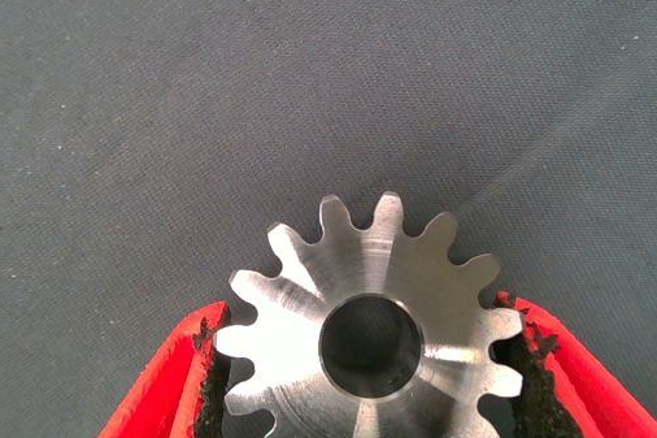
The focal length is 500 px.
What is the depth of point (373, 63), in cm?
11.5
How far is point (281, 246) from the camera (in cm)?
8.1
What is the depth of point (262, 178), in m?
0.11
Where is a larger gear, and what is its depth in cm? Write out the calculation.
Pixel: (379, 411)
Endpoints: (218, 348), (488, 348)
Apparent span = 488 - 218 = 270 px
True span ≈ 4.2 cm
Depth = focal length · true span / apparent span = 500 · 4.2 / 270 = 7.8 cm
